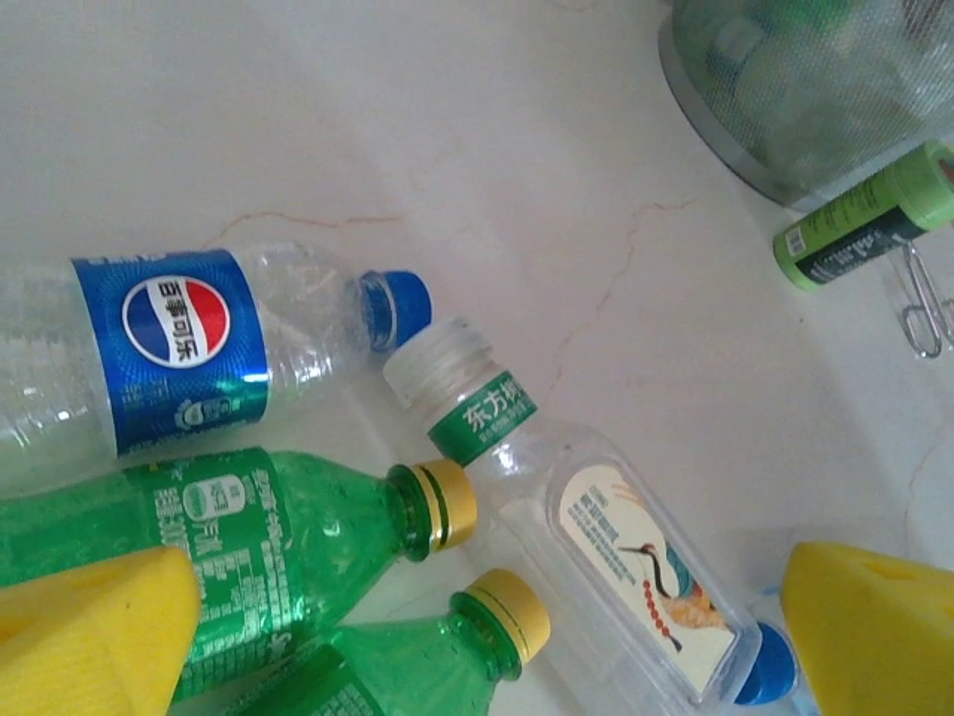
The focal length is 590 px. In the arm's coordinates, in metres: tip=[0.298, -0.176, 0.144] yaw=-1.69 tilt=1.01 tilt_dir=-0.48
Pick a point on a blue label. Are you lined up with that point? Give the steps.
Blue label: pixel (173, 316)
Spot straight below the gripper: (344, 607)
Gap right in the picture ≈ -0.056 m
Gap up in the picture ≈ 0.071 m
Picture right, in the arm's axes = (cos(yaw), sin(yaw)) = (cos(-1.69), sin(-1.69)) = (-0.119, -0.993)
Picture up, in the arm's axes = (-sin(yaw), cos(yaw)) = (0.993, -0.119)
Move = gap right · picture right + gap up · picture up = -0.056 · (-0.119, -0.993) + 0.071 · (0.993, -0.119) = (0.077, 0.047) m
Target = tip + move = (0.298, -0.176) + (0.077, 0.047) = (0.375, -0.129) m
Length of the move = √(0.077² + 0.047²) = 0.090 m
Lined up (within 0.02 m)? 0.090 ≥ 0.02, so no
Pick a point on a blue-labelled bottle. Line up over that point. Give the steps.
Blue-labelled bottle: pixel (130, 354)
Spot straight below the gripper: (344, 607)
Gap right in the picture ≈ -0.063 m
Gap up in the picture ≈ 0.059 m
Picture right, in the arm's axes = (cos(yaw), sin(yaw)) = (cos(-1.69), sin(-1.69)) = (-0.119, -0.993)
Picture up, in the arm's axes = (-sin(yaw), cos(yaw)) = (0.993, -0.119)
Move = gap right · picture right + gap up · picture up = -0.063 · (-0.119, -0.993) + 0.059 · (0.993, -0.119) = (0.066, 0.056) m
Target = tip + move = (0.298, -0.176) + (0.066, 0.056) = (0.364, -0.120) m
Length of the move = √(0.066² + 0.056²) = 0.087 m
Lined up before the move (within 0.02 m)? 0.087 ≥ 0.02, so no
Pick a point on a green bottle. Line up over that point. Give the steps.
Green bottle: pixel (289, 536)
Spot straight below the gripper: (344, 607)
Gap right in the picture ≈ -0.018 m
Gap up in the picture ≈ 0.016 m
Picture right, in the arm's axes = (cos(yaw), sin(yaw)) = (cos(-1.69), sin(-1.69)) = (-0.119, -0.993)
Picture up, in the arm's axes = (-sin(yaw), cos(yaw)) = (0.993, -0.119)
Move = gap right · picture right + gap up · picture up = -0.018 · (-0.119, -0.993) + 0.016 · (0.993, -0.119) = (0.018, 0.016) m
Target = tip + move = (0.298, -0.176) + (0.018, 0.016) = (0.316, -0.160) m
Length of the move = √(0.018² + 0.016²) = 0.024 m
Lined up before the move (within 0.02 m)? 0.024 ≥ 0.02, so no
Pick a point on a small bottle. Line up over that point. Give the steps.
Small bottle: pixel (899, 205)
Spot straight below the gripper: (344, 607)
Gap right in the picture ≈ 0.308 m
Gap up in the picture ≈ 0.228 m
Picture right, in the arm's axes = (cos(yaw), sin(yaw)) = (cos(-1.69), sin(-1.69)) = (-0.119, -0.993)
Picture up, in the arm's axes = (-sin(yaw), cos(yaw)) = (0.993, -0.119)
Move = gap right · picture right + gap up · picture up = 0.308 · (-0.119, -0.993) + 0.228 · (0.993, -0.119) = (0.190, -0.333) m
Target = tip + move = (0.298, -0.176) + (0.190, -0.333) = (0.488, -0.509) m
Length of the move = √(0.190² + (-0.333)²) = 0.383 m
Lined up before the move (within 0.02 m)? 0.383 ≥ 0.02, so no
